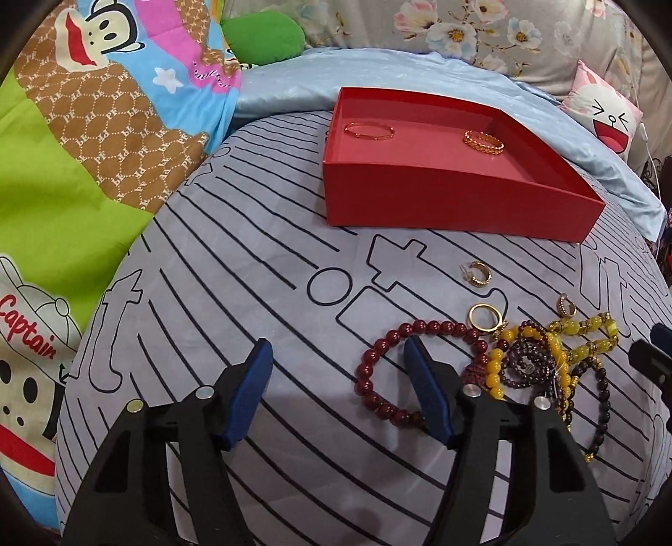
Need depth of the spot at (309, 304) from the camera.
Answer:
about 13.8 cm
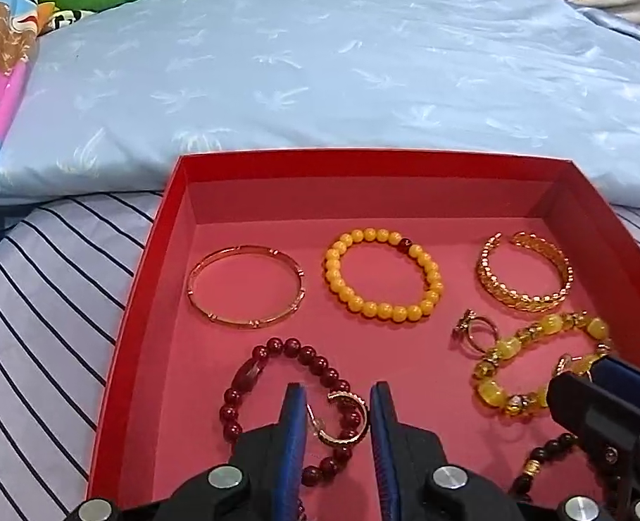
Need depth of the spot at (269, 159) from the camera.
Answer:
about 23.0 cm
